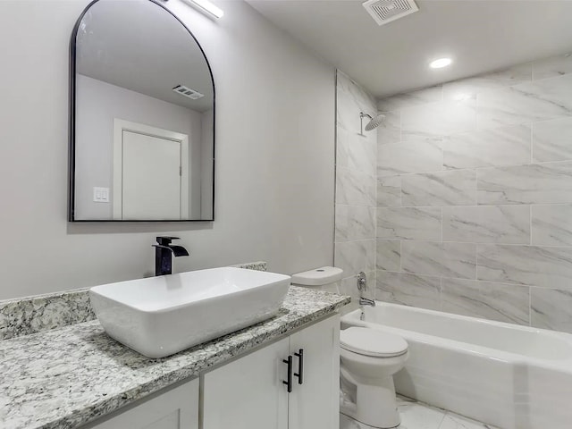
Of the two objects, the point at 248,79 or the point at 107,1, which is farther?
the point at 248,79

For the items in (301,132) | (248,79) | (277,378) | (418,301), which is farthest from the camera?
(418,301)

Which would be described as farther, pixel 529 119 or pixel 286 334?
pixel 529 119

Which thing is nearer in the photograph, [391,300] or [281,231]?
[281,231]

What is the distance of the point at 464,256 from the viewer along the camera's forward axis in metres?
2.60

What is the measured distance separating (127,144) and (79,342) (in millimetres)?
733

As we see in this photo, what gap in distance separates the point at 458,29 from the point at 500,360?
2.04 meters

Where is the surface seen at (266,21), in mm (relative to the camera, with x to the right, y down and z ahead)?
(-116, -1164, 1840)

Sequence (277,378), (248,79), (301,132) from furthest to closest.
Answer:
(301,132)
(248,79)
(277,378)

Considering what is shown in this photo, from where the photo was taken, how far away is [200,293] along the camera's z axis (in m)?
1.24

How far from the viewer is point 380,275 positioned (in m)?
3.03

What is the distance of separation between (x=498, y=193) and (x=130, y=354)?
2.75m

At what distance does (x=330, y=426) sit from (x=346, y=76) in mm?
2474

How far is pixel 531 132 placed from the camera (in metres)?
2.34

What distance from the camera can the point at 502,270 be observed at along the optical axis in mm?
2439

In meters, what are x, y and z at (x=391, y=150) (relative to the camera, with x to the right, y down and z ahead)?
(1.04, -0.63, 3.00)

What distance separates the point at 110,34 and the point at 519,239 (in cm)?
291

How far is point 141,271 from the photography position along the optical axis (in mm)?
1239

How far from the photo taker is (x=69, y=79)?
1055mm

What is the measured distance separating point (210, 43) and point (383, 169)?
6.82 ft

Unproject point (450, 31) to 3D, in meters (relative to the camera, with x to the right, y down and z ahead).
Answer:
(1.06, -1.18, 1.96)

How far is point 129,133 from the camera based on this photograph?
122cm

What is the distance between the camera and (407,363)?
6.81 feet
